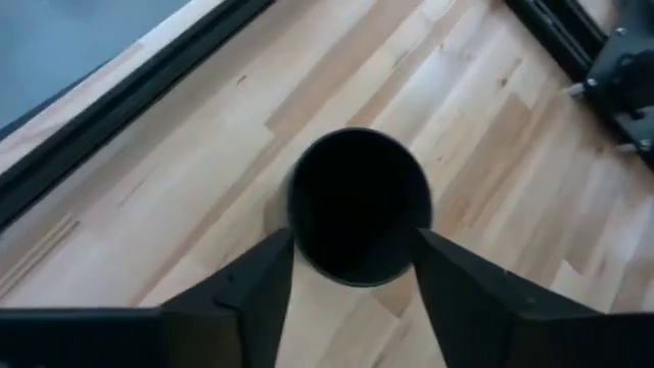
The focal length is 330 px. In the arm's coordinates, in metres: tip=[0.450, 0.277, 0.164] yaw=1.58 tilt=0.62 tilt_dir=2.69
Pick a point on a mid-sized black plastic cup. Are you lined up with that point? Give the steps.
Mid-sized black plastic cup: at (355, 188)
Where the gripper would land if lowered straight down: (278, 250)
Offset right in the image ≈ 0.042 m
Offset up in the image ≈ 0.042 m
Image right, in the arm's axes = (cos(yaw), sin(yaw)) = (cos(1.58), sin(1.58)) = (-0.009, 1.000)
Image up, in the arm's axes = (-sin(yaw), cos(yaw)) = (-1.000, -0.009)
Move = offset right · image right + offset up · image up = 0.042 · (-0.009, 1.000) + 0.042 · (-1.000, -0.009) = (-0.042, 0.042) m
Goal = tip + move = (0.450, 0.277) + (-0.042, 0.042) = (0.408, 0.319) m
Length of the move = √((-0.042)² + 0.042²) = 0.059 m
Lined up (within 0.02 m)? 0.059 ≥ 0.02, so no
